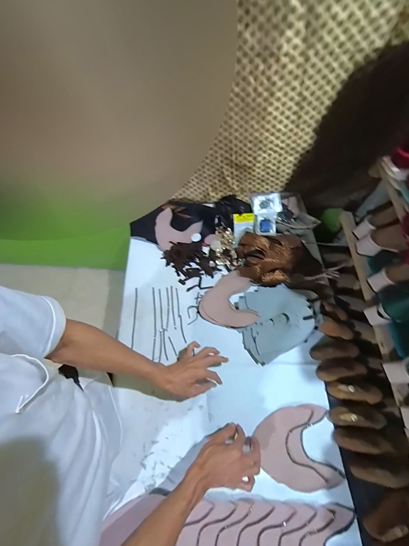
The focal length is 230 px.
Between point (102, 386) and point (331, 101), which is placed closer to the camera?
point (102, 386)

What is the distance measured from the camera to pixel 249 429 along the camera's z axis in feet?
1.891

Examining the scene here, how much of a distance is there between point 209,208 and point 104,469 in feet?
2.548

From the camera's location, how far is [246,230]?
81.9 centimetres

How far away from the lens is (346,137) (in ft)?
2.501

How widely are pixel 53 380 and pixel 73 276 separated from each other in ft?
4.229

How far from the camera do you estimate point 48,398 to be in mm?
296

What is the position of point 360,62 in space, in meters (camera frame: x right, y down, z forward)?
(0.400, -0.539, 0.590)

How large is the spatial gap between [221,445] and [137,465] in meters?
0.224

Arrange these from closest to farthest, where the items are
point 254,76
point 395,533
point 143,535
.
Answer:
point 143,535 → point 395,533 → point 254,76

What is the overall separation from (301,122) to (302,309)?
587 millimetres

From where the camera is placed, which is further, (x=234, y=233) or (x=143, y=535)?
(x=234, y=233)

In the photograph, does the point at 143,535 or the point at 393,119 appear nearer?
the point at 143,535

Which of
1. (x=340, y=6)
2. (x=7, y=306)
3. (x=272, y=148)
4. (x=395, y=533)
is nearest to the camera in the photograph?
(x=7, y=306)

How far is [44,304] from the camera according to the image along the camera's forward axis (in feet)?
1.034

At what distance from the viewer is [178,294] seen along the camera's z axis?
0.761m

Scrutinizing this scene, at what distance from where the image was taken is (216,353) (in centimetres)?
59.8

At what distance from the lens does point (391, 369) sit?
0.523m

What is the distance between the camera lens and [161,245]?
32.53 inches

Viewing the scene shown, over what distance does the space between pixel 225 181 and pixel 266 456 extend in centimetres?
91.0

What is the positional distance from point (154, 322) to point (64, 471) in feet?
1.438

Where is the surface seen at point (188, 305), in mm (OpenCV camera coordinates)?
(-50, 104, 741)

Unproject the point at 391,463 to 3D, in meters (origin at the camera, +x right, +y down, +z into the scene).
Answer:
(0.426, 0.434, 0.523)
